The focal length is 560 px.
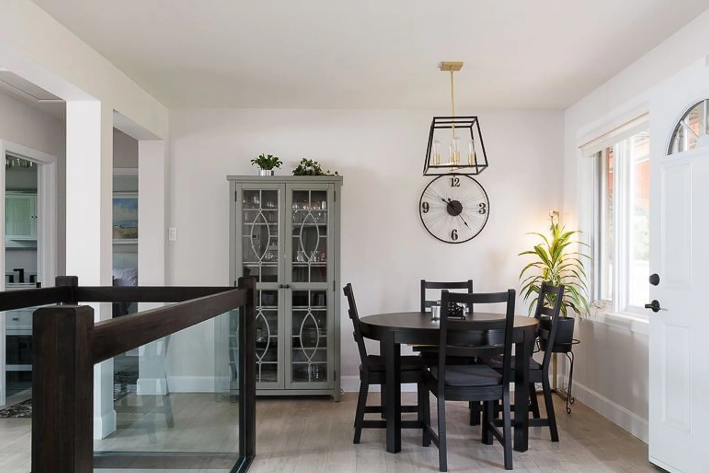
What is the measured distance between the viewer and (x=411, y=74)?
3.97m

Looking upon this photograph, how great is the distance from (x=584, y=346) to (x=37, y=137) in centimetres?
490

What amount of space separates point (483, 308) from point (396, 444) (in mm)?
1842

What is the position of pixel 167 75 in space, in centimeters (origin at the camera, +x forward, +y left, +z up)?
(409, 133, 114)

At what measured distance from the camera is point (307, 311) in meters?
4.54

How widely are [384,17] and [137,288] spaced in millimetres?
1989

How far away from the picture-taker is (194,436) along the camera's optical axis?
233 cm

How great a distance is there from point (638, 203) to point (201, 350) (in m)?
3.12

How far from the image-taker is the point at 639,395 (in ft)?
11.6

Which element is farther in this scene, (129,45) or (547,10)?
(129,45)

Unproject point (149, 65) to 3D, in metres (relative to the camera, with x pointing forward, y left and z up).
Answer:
(3.88, 1.38, 1.15)

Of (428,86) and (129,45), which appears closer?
(129,45)

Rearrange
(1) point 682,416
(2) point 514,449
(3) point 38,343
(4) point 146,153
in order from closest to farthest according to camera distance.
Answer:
(3) point 38,343 → (1) point 682,416 → (2) point 514,449 → (4) point 146,153

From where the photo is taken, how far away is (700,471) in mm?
2602

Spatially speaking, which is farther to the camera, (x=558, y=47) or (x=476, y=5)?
(x=558, y=47)

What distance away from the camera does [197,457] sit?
2316 millimetres

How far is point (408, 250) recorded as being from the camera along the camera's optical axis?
4926 millimetres

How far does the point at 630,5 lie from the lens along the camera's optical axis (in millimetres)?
2873

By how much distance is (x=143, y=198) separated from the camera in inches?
192

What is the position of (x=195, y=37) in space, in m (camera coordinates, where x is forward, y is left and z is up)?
(3.37, 0.93, 1.16)

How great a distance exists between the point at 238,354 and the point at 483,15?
87.6 inches

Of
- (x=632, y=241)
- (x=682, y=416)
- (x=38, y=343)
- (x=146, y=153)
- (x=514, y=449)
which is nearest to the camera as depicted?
(x=38, y=343)

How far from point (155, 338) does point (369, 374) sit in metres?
2.01
